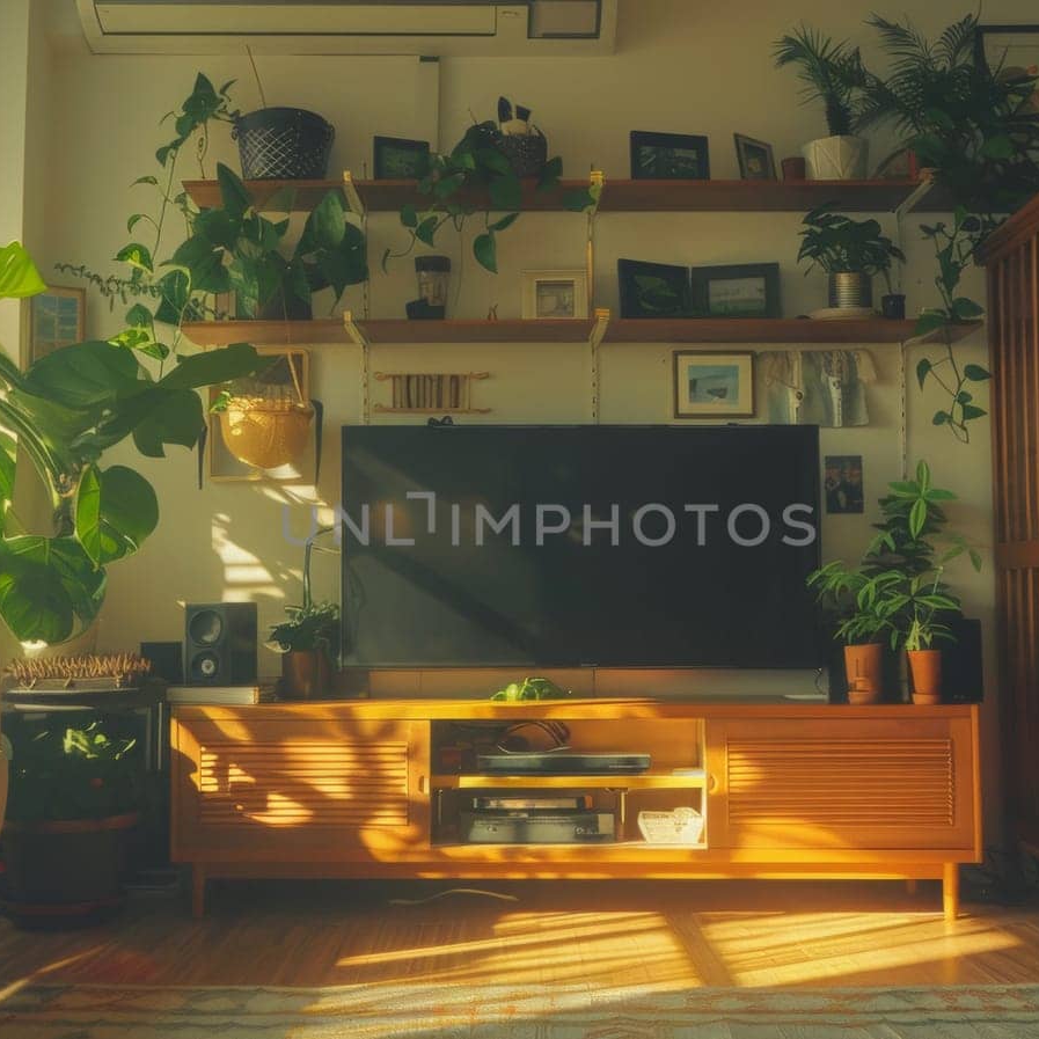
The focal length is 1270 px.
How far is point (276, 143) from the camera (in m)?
3.480
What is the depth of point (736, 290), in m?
3.662
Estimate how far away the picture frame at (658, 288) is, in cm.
362.7
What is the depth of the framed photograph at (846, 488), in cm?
363.7
